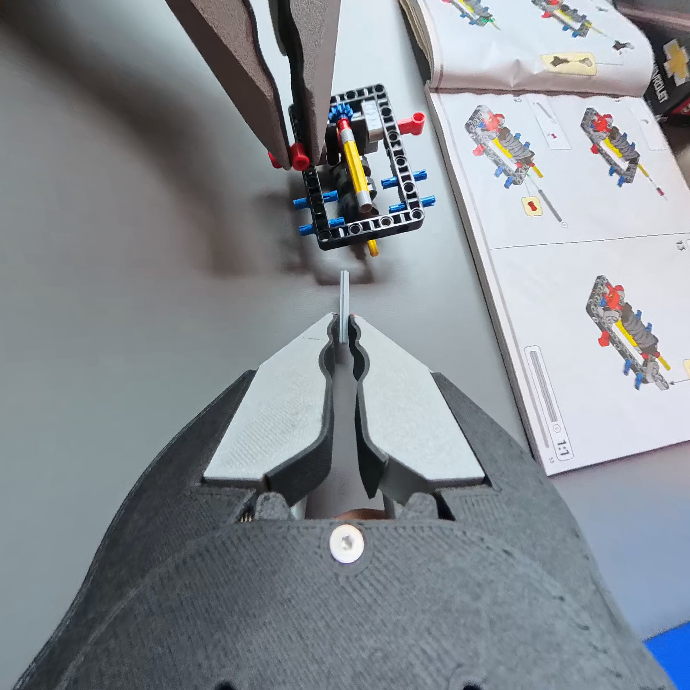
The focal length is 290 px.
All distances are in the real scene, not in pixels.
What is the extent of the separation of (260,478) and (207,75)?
250 millimetres

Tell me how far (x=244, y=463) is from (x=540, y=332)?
18.0cm

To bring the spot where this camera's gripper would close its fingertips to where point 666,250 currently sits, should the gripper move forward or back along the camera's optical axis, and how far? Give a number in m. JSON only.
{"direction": "forward", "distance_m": 0.051}

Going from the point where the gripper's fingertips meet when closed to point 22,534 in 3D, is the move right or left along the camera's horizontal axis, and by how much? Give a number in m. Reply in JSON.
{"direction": "left", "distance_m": 0.133}

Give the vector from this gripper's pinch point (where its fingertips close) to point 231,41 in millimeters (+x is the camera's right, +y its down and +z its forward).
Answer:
(-37, -87, -56)

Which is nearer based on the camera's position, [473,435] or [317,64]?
[473,435]

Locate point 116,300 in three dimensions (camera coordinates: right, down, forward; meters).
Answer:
(-0.116, -0.022, 0.147)

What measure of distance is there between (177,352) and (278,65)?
0.679ft

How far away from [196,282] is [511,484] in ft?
0.53

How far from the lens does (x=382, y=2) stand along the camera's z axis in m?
0.23

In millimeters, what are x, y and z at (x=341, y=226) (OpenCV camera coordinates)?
(-2, -60, 147)

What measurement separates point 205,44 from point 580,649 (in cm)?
17.4

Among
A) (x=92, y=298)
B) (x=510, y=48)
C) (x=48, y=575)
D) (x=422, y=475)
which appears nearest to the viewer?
(x=422, y=475)

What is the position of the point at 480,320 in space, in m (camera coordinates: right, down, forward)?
(0.082, -0.015, 0.176)

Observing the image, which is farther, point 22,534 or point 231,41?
point 22,534

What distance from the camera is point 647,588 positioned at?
15.0 centimetres

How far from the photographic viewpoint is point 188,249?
159mm

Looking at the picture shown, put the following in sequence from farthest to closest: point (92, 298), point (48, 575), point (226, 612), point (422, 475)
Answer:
point (92, 298), point (48, 575), point (422, 475), point (226, 612)

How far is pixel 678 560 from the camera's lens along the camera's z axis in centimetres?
15.6

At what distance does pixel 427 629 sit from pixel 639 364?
0.22m

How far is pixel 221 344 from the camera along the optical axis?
14.9 centimetres

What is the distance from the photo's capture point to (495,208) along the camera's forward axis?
0.19 metres

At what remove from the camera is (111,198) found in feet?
0.52

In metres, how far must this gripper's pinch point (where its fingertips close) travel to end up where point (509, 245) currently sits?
0.12

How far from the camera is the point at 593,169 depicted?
0.21 m

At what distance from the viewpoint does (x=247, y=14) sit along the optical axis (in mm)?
94

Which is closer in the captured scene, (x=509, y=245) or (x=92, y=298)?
(x=92, y=298)
